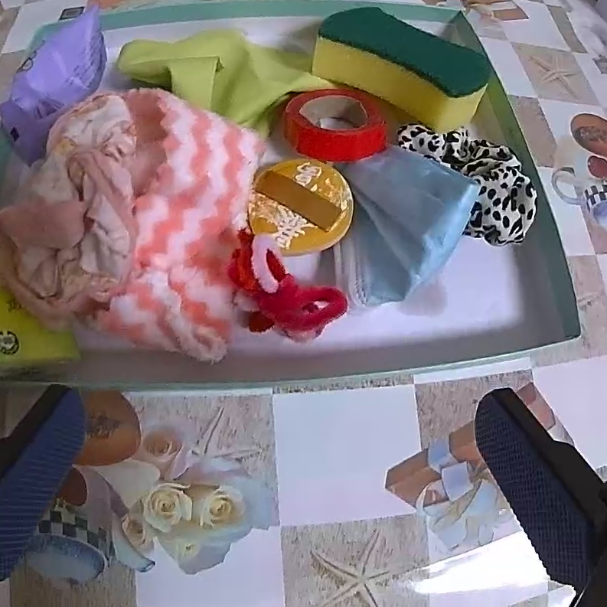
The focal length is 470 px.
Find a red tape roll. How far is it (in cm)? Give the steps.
Position in the image: (350, 106)
Endpoints: (283, 125), (386, 125)
Span in the image = 386 - 283 = 103 px
Actual span ~ 5.2 cm
Depth = focal length * actual span / span in the image = 470 * 5.2 / 103 = 23.7 cm
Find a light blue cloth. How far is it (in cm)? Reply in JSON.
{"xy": [410, 203], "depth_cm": 18.7}
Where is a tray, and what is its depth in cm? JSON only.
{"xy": [499, 304], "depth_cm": 22.2}
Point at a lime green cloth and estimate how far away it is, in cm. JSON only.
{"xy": [239, 89], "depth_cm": 24.3}
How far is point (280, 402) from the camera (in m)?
0.204
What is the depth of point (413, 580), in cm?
16.9
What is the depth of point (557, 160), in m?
0.266
